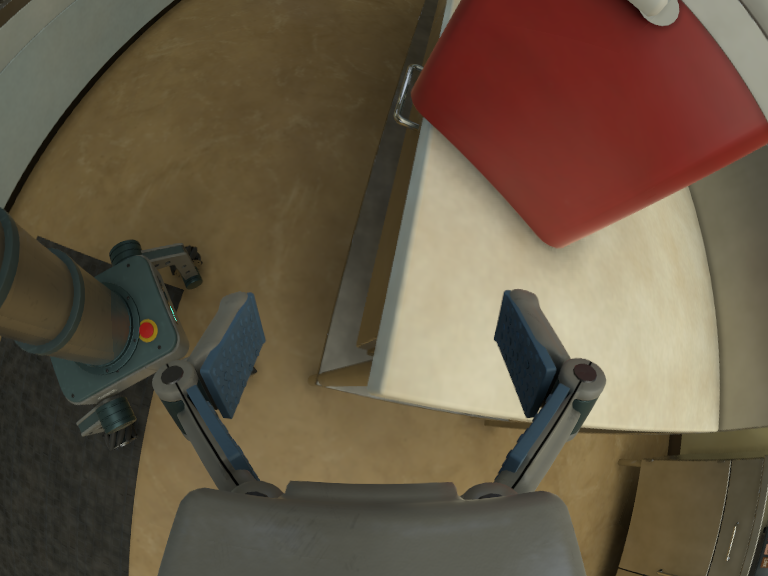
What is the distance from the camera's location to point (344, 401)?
3.541 feet

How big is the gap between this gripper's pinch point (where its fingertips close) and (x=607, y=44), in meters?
0.24

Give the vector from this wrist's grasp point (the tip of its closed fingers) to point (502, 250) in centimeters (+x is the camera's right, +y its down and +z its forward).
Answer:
(11.4, -4.6, 17.8)

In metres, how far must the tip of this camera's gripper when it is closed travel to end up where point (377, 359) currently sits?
0.14

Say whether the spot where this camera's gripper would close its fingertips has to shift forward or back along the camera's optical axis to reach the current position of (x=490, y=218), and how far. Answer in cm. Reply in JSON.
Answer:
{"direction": "forward", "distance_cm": 18.4}

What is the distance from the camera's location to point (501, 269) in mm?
307

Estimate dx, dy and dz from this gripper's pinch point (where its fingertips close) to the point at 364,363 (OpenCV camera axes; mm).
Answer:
(-25, 94, 338)

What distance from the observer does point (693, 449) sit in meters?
1.41

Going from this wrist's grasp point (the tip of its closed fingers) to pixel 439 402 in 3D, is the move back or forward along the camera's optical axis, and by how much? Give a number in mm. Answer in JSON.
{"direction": "forward", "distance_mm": 118}

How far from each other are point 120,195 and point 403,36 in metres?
1.78

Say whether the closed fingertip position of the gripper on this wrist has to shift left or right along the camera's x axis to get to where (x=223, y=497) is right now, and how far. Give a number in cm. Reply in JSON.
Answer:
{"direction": "left", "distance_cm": 2.6}

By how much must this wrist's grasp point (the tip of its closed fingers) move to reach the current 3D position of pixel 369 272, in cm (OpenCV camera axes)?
(-3.9, -5.5, 84.3)

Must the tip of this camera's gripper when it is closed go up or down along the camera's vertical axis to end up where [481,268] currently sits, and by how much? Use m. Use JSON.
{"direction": "up", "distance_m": 0.028}

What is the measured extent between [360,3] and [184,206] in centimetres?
178.9

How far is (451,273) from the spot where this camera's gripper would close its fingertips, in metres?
0.16

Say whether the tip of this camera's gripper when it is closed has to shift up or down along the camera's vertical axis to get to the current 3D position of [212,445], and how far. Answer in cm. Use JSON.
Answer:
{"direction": "down", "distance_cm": 2.7}

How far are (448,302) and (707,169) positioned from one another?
240 mm

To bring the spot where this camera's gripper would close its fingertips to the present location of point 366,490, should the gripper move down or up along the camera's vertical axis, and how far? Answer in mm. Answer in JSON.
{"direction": "down", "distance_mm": 26}

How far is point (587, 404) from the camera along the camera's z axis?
0.09 metres

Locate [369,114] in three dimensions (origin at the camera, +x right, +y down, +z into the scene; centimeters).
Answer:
(-6.6, -78.9, 144.7)
